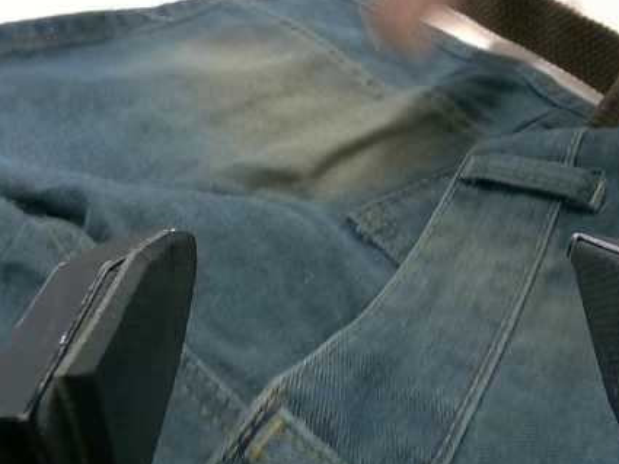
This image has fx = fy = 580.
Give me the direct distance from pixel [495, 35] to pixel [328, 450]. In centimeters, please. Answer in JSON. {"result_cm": 32.2}
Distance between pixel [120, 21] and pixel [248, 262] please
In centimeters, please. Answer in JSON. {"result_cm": 23.0}
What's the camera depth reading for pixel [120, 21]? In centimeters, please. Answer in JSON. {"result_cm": 36.2}
